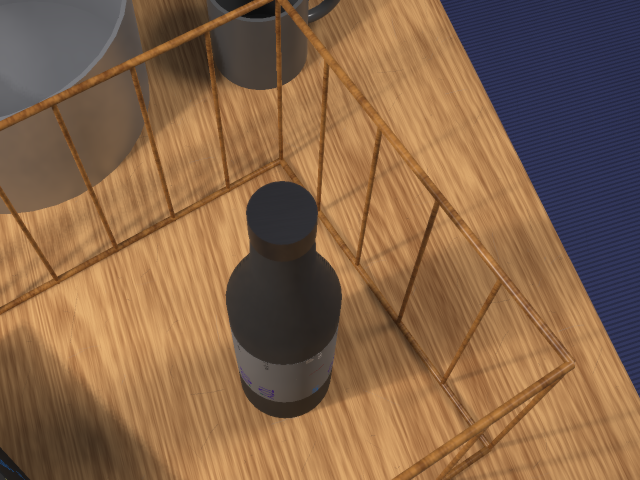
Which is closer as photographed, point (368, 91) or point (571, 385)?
point (571, 385)

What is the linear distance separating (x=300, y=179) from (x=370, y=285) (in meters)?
0.099

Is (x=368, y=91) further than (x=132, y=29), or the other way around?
(x=368, y=91)

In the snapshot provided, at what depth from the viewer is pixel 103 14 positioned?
2.213 feet

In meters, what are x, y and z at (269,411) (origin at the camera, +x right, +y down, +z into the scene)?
(-0.032, 0.109, 0.542)

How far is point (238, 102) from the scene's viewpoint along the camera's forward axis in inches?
25.84

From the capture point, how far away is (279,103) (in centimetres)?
56.3

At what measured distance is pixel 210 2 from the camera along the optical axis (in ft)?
1.965

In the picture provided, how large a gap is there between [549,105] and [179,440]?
1.387 metres

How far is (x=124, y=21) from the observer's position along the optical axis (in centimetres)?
54.8

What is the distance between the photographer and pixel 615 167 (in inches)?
66.45

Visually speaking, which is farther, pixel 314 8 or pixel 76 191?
pixel 314 8

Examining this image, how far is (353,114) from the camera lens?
2.148 ft

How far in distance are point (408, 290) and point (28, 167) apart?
0.855 feet

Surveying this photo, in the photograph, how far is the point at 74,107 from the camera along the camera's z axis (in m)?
0.536

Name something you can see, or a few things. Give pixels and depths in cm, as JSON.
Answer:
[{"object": "bottle", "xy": [284, 304], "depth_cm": 40.2}]

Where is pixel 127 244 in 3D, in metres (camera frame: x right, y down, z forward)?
(-0.135, 0.003, 0.597)

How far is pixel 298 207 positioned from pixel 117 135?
286 mm
